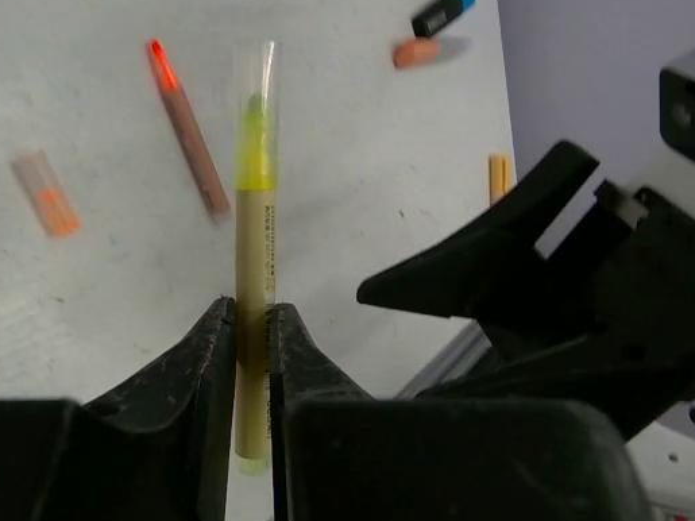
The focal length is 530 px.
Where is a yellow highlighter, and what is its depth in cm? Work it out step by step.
Position in the image: (250, 340)
Edges: (237, 258), (275, 258)
Span in pixels = 275 - 237 = 38 px
Real span ≈ 1.0 cm
Depth = focal length · real span / span in pixels = 530 · 1.0 / 38 = 13.9 cm
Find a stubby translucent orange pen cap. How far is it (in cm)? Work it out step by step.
Position in the image: (37, 176)
Edges: (26, 154), (67, 235)
Span in pixels = √((67 - 26)² + (235 - 154)²) = 91 px
Real span ≈ 4.1 cm
Depth = focal length · real span / span in pixels = 530 · 4.1 / 91 = 23.9 cm
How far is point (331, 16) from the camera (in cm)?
39.2
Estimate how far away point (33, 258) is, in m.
0.243
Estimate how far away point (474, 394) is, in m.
0.192
